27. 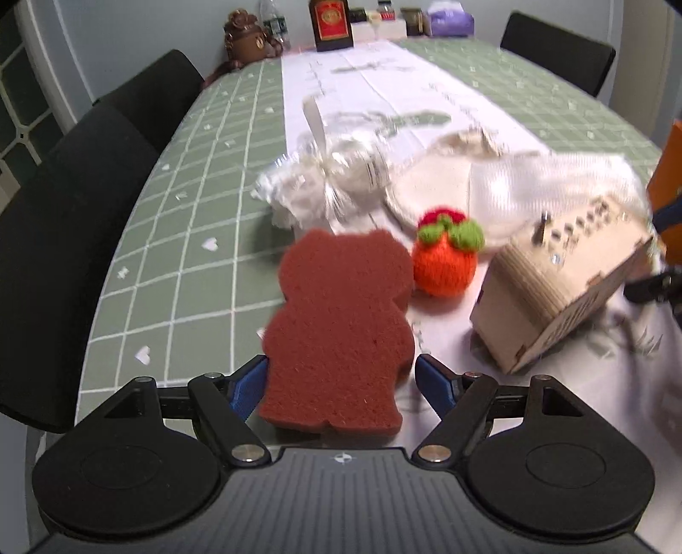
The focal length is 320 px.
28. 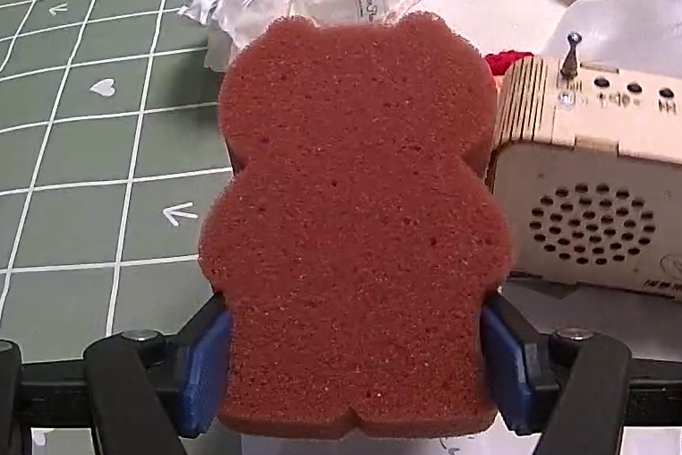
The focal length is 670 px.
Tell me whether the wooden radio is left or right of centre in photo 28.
Right
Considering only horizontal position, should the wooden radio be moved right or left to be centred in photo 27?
Left
